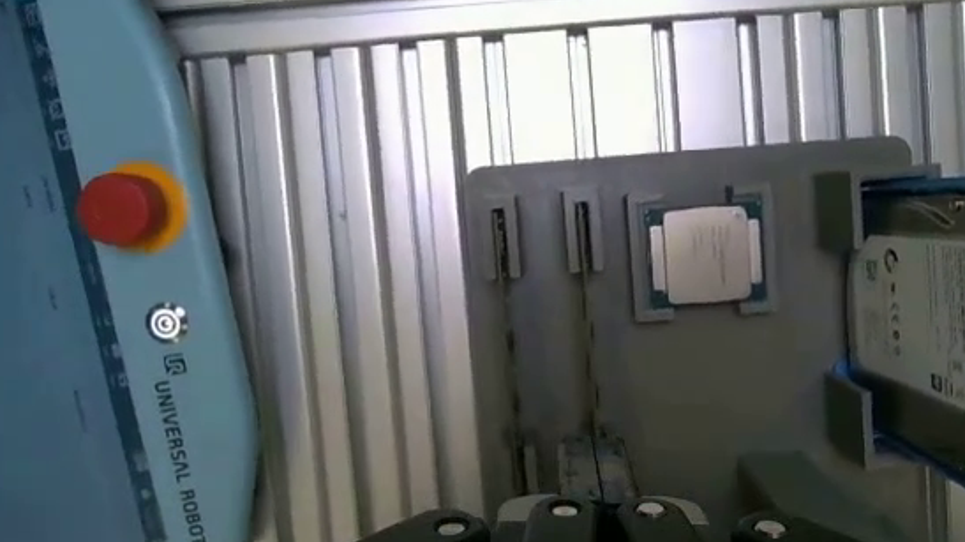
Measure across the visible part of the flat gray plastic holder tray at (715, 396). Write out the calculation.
Actual size ≈ 17.4 cm
Edges: (474, 350), (844, 338)
Apparent size = √((844 - 474)² + (350 - 338)²) = 370 px
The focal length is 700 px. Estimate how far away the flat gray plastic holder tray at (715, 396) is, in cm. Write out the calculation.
Depth = focal length × actual size / apparent size = 700 × 17.4 / 370 = 32.9 cm
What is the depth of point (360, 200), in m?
0.329
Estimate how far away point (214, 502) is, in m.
0.298
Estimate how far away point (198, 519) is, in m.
0.299
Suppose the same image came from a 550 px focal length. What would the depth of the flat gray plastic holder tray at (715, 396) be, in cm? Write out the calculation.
Depth = focal length × actual size / apparent size = 550 × 17.4 / 370 = 25.9 cm
